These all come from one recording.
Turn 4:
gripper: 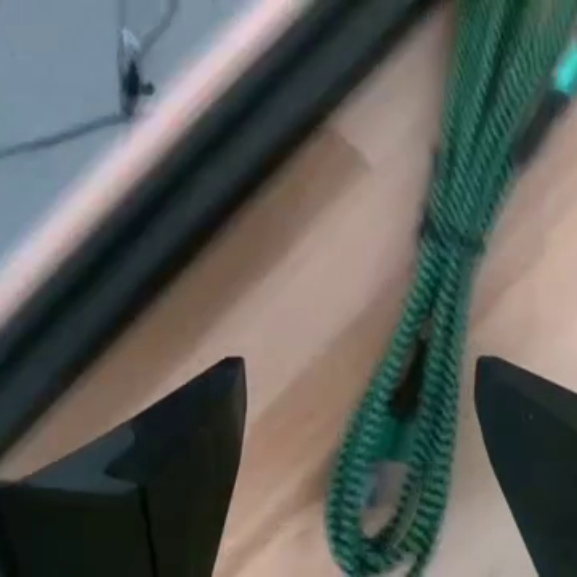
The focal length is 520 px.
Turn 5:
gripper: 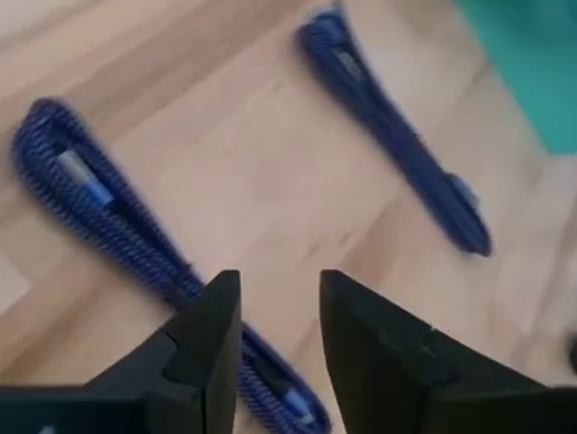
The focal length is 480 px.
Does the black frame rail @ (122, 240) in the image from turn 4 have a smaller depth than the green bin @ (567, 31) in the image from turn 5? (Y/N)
Y.

